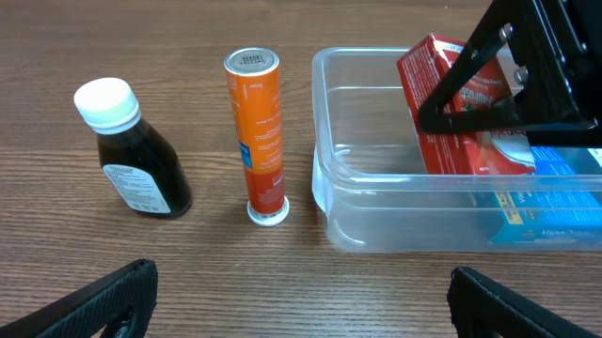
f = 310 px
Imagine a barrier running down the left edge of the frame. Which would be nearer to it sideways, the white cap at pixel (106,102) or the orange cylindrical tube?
the white cap
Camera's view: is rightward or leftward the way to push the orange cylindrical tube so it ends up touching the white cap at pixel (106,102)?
leftward
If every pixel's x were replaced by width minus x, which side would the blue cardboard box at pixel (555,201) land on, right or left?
left
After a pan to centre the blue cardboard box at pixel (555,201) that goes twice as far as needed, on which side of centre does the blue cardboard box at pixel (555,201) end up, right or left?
left
